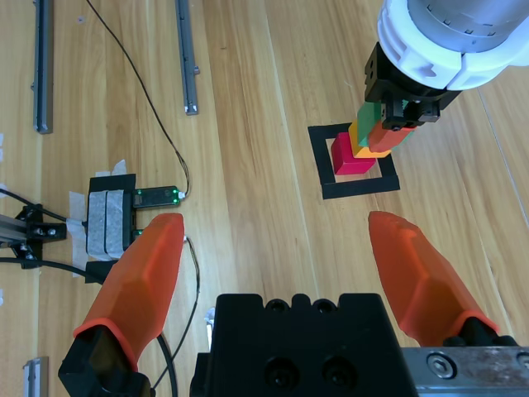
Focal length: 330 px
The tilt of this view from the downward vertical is 16 degrees.
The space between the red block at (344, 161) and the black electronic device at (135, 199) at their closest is 189 millimetres.
